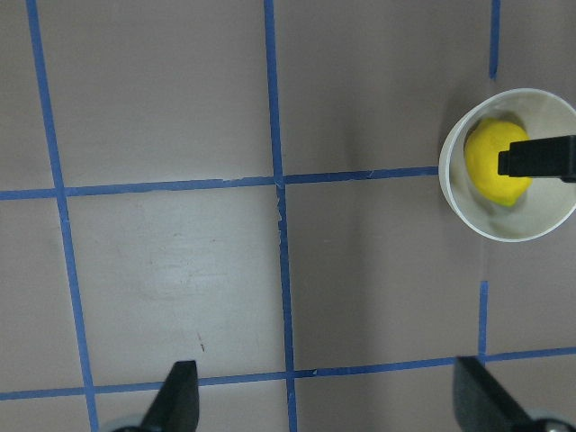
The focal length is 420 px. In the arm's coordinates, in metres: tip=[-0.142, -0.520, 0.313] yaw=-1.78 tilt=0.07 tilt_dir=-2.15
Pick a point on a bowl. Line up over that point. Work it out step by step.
Bowl: pixel (544, 114)
Spot straight below the gripper: (284, 229)
Error right in the picture ~ 0.264 m
Error up in the picture ~ 0.117 m
Picture right, in the arm's axes = (cos(yaw), sin(yaw)) = (cos(-1.78), sin(-1.78)) = (-0.208, -0.978)
Picture up, in the arm's axes = (-sin(yaw), cos(yaw)) = (0.978, -0.208)
Move = error right * picture right + error up * picture up = 0.264 * (-0.208, -0.978) + 0.117 * (0.978, -0.208) = (0.060, -0.283) m
Goal = tip + move = (-0.142, -0.520) + (0.060, -0.283) = (-0.082, -0.803) m
Length of the move = sqrt(0.060**2 + (-0.283)**2) = 0.289 m
Lined up before the move (within 0.02 m)? 0.289 >= 0.02, so no
